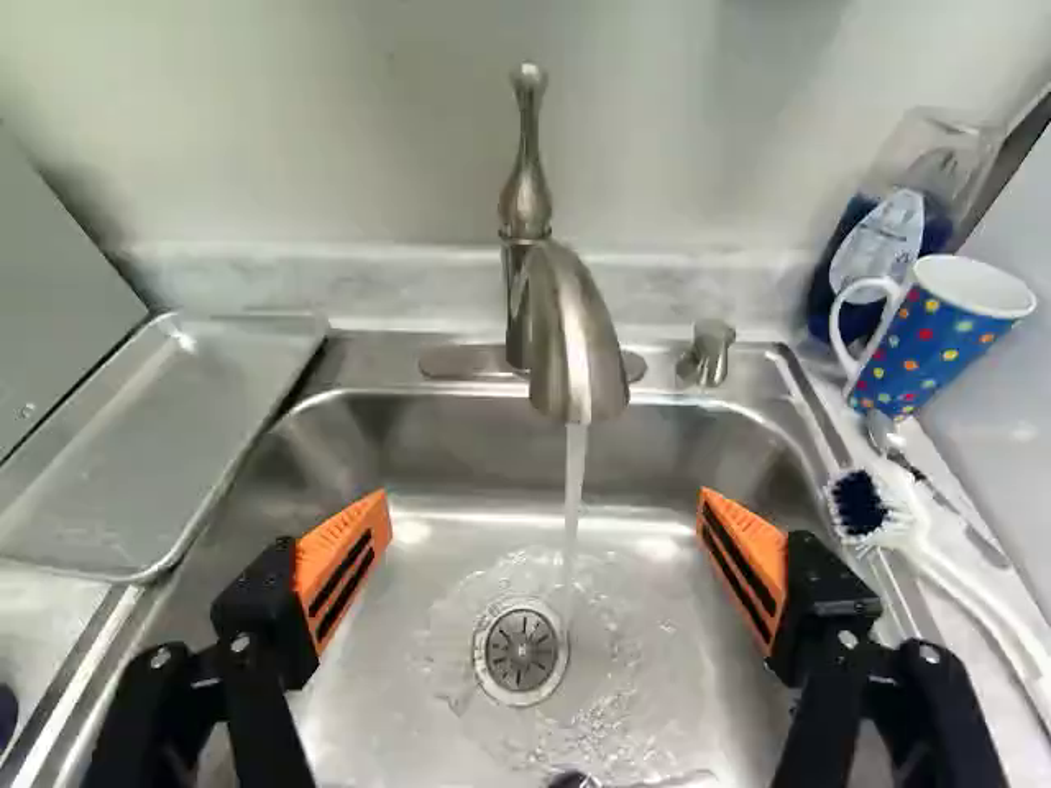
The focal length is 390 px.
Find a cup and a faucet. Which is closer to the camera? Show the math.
Cup: at (954, 304), depth ≈ 29.5 cm
Faucet: at (560, 337), depth ≈ 19.2 cm
Compare the depths: 19.2 < 29.5
Closer to the camera: faucet
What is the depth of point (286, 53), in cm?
32.7
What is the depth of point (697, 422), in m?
0.430
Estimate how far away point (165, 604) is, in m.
0.295
